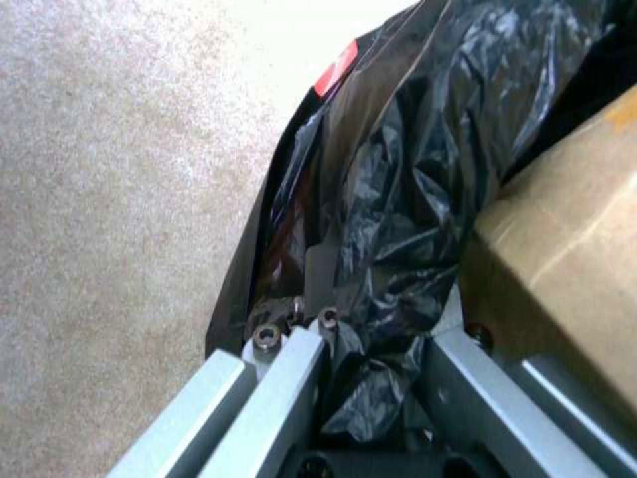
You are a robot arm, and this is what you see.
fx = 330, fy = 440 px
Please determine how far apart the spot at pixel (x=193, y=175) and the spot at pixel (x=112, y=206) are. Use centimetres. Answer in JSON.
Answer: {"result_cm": 9.8}
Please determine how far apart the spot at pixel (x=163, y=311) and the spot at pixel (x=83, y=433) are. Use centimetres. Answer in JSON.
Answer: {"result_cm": 10.6}
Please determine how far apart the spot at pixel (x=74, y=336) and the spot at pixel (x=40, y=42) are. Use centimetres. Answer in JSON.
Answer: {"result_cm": 27.6}
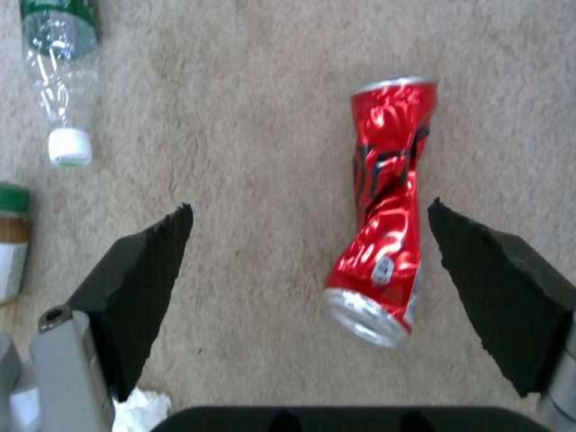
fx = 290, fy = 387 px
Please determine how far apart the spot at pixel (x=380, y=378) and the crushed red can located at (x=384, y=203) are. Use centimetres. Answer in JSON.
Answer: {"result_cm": 9.9}
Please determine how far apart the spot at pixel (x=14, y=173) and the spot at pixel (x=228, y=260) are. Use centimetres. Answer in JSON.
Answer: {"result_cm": 29.0}
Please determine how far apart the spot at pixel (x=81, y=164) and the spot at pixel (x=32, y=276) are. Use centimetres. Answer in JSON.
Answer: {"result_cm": 12.7}
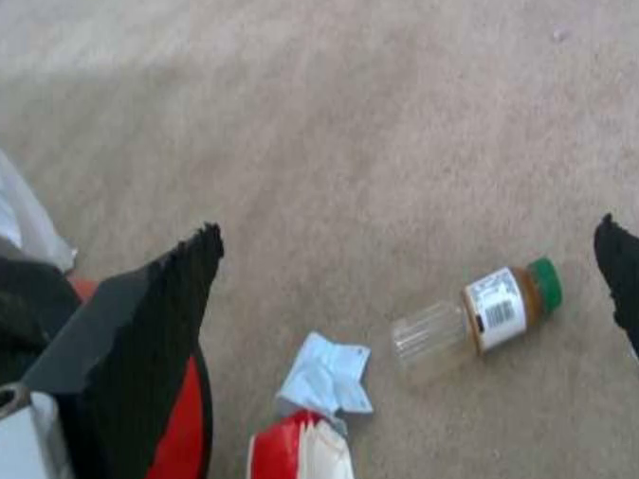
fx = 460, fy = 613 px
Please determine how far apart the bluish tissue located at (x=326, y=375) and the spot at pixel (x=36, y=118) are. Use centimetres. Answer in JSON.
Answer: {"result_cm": 119.2}
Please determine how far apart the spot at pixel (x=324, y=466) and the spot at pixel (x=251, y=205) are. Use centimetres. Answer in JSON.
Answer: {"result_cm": 38.6}
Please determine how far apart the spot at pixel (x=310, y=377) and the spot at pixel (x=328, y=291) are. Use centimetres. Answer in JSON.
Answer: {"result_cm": 12.9}
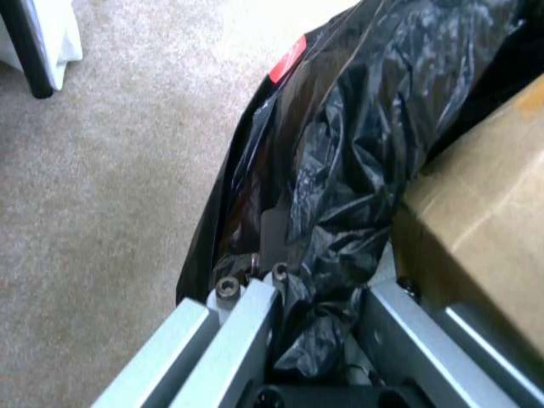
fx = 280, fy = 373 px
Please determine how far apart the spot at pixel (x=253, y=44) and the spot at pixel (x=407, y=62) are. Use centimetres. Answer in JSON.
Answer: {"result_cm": 63.1}
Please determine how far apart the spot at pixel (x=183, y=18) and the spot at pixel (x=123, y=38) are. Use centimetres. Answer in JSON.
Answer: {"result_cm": 13.7}
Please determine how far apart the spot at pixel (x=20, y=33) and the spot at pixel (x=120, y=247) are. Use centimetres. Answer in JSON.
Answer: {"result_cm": 24.5}
